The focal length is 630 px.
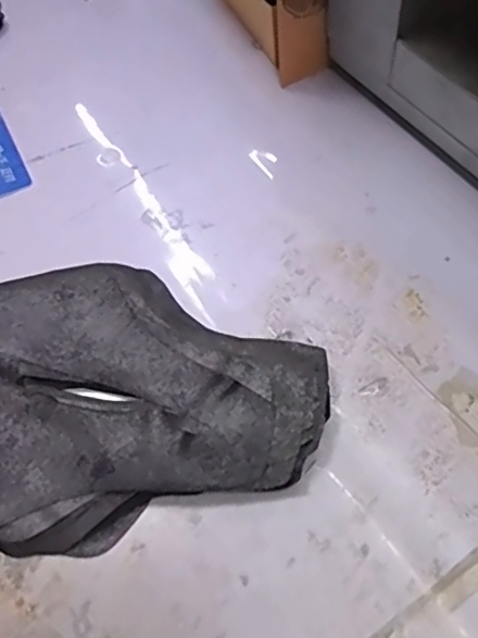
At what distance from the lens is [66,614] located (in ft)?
1.262

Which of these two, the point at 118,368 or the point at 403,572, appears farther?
the point at 118,368

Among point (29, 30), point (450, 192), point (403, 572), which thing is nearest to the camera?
point (403, 572)

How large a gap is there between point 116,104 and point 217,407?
360 mm

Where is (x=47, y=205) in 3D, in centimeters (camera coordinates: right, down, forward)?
(-16.8, -10.1, 54.9)

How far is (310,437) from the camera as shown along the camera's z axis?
0.410 meters

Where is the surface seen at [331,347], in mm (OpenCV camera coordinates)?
(68, 19, 459)

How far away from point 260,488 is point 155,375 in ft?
0.342

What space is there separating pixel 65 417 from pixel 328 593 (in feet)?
0.639

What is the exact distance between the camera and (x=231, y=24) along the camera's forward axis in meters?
0.673

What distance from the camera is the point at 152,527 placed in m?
0.406

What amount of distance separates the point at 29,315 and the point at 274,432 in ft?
0.651

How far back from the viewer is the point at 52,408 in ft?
1.418

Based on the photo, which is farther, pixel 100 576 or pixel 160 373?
pixel 160 373

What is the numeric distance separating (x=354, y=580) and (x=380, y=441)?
0.085 metres

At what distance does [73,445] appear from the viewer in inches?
16.50

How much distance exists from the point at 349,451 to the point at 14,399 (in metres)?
0.226

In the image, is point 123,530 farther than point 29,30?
No

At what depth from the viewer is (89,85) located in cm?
64.2

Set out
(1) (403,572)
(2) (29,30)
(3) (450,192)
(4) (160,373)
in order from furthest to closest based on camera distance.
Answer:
(2) (29,30), (3) (450,192), (4) (160,373), (1) (403,572)

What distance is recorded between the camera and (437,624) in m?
0.369

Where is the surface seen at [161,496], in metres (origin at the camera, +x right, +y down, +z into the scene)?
(-0.048, 0.108, 0.410)

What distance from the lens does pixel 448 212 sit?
0.522m
